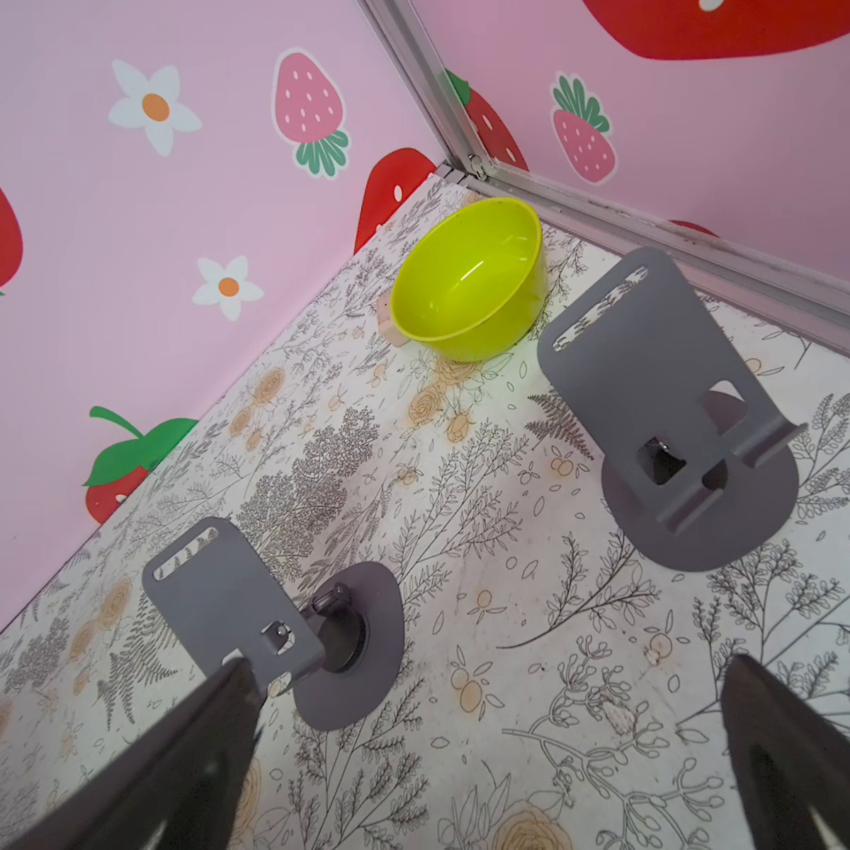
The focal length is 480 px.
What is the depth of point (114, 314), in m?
0.447
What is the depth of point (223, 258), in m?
0.473
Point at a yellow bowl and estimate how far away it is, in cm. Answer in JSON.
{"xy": [470, 280], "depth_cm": 35.8}
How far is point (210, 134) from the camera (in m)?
0.423
